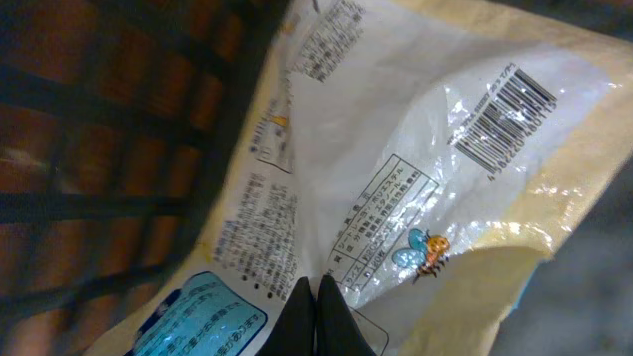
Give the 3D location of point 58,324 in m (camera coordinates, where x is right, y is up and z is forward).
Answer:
(-0.102, -0.058, 0.127)

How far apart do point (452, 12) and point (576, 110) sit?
7.0 centimetres

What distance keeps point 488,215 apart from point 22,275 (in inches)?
7.12

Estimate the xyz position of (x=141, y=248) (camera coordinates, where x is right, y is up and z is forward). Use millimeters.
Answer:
(-84, -34, 156)

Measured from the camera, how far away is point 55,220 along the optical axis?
11.4 centimetres

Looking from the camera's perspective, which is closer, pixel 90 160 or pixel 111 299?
pixel 90 160

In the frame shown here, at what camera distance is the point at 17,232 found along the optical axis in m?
0.104

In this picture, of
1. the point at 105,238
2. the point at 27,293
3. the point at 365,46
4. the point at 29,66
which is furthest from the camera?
the point at 365,46

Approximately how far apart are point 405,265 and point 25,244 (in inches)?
5.55

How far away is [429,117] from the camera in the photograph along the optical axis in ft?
0.487

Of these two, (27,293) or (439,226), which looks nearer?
(27,293)

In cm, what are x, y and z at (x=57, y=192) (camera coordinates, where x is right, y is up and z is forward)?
(-8.9, -0.5, 11.1)

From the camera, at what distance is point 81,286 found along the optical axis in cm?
13.1

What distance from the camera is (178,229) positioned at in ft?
0.577

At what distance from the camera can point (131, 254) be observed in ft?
0.495

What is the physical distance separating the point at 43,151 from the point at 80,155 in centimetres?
1.2

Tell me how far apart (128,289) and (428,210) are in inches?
5.76

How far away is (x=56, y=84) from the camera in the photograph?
0.099 meters

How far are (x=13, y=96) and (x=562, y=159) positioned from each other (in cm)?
20.3

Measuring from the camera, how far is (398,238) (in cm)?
14.2

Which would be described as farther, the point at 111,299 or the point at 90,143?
the point at 111,299

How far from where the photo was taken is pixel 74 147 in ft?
0.364

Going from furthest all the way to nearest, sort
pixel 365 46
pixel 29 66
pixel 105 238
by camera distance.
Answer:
pixel 365 46, pixel 105 238, pixel 29 66
